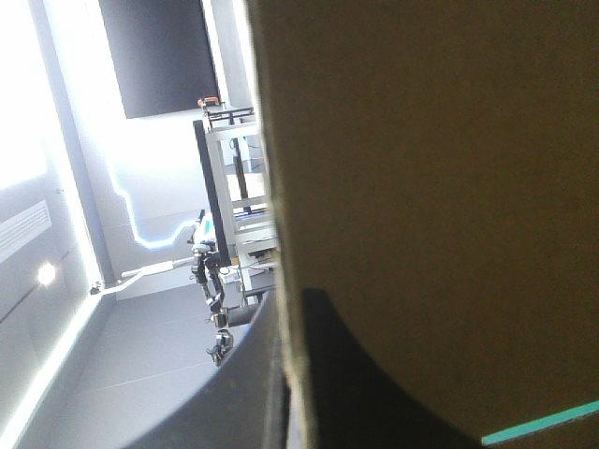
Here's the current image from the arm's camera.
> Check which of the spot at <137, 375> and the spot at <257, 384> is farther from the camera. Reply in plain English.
The spot at <137, 375> is the farther one.
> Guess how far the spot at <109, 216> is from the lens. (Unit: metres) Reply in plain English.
About 4.56 m from the camera.
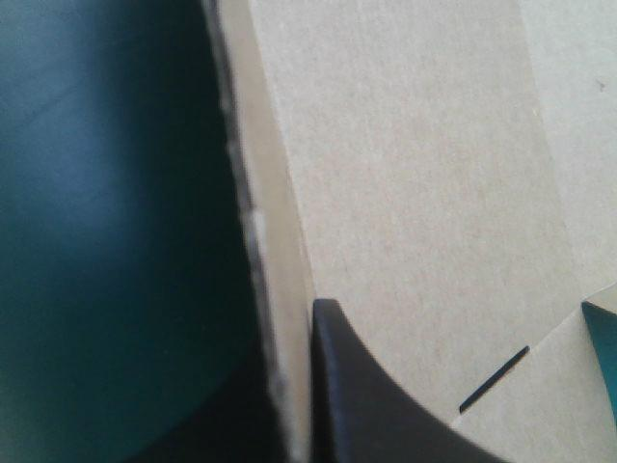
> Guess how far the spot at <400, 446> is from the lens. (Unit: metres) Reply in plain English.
About 0.06 m from the camera.
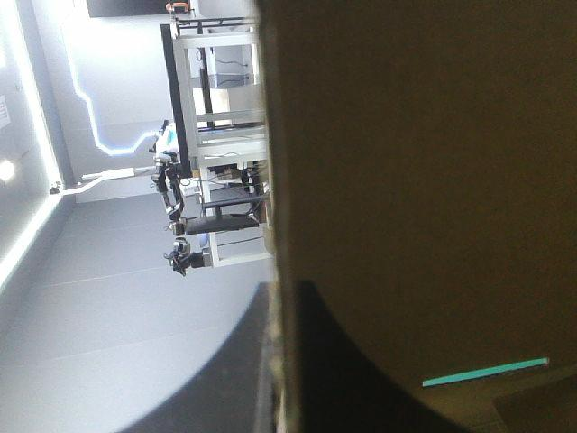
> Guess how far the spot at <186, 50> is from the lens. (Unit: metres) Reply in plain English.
About 2.04 m from the camera.
